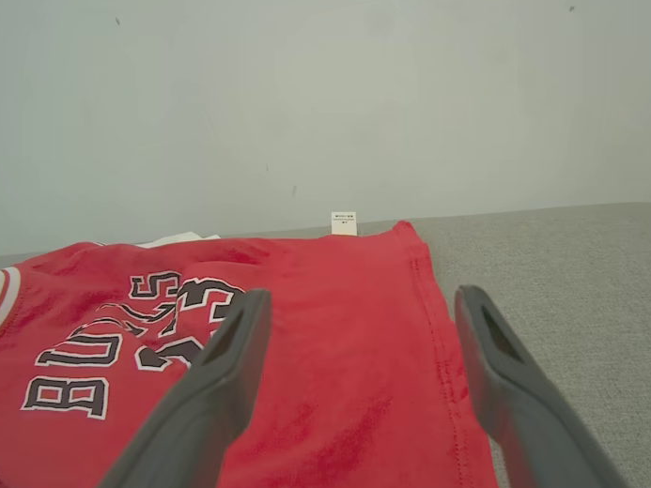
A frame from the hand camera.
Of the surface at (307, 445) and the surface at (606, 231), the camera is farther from the surface at (606, 231).
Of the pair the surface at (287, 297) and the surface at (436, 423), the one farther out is the surface at (287, 297).
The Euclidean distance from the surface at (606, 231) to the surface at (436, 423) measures 29.7 centimetres.
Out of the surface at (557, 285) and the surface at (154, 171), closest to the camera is the surface at (557, 285).
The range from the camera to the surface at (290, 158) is 66.6 centimetres.
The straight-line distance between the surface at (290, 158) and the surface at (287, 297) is 34.9 centimetres.
